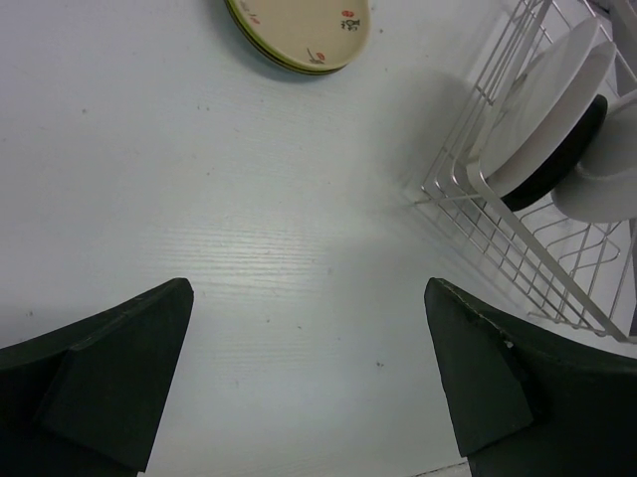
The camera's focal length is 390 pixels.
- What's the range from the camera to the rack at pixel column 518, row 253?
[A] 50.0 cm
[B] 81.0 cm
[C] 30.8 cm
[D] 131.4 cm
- [A]
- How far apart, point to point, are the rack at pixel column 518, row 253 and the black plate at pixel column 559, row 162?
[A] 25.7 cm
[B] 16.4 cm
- [B]
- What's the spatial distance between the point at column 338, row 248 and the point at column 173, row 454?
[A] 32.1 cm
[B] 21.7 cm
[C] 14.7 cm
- [B]
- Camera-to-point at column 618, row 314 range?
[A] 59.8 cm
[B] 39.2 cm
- [A]
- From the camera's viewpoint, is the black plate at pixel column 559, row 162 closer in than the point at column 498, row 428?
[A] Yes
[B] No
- [B]
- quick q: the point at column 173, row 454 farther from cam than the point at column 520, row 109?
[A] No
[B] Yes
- [A]
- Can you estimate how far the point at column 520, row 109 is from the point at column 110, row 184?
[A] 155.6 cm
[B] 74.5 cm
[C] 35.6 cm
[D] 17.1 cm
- [C]
